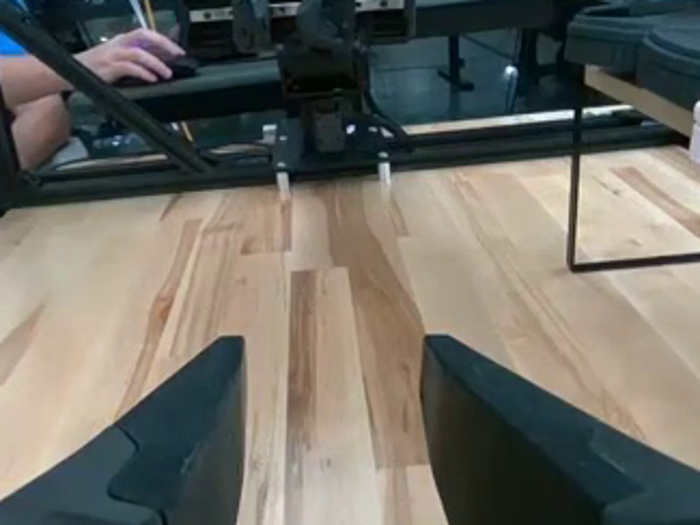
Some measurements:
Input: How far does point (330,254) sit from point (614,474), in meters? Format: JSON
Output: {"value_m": 0.510}
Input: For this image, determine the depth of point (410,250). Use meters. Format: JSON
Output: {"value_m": 0.575}
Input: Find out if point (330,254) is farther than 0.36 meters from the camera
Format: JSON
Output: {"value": true}
